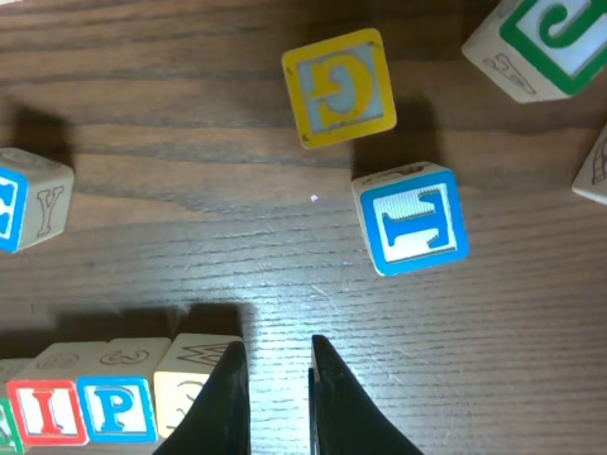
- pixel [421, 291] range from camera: 0.172 m.
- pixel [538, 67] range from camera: 0.124 m.
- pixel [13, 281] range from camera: 0.176 m.
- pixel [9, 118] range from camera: 0.159 m.
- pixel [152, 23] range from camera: 0.150 m.
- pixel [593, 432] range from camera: 0.184 m.
